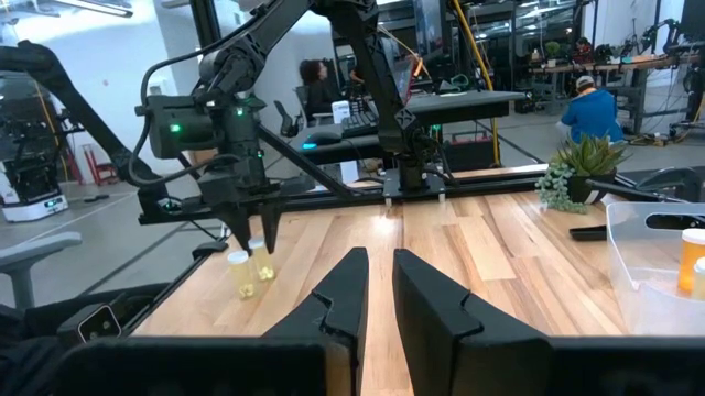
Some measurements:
Along the direction of approach, how far does the white cap at (694, 234) lie ahead of the tips in centimeters? -> 21.4 cm
Along the direction of approach, how far does the small medicine bottle at (260, 254) lie ahead of the tips in centimeters? -> 35.0 cm
I'm aiming for the white cap at (694, 234): left or right from here? -> Right
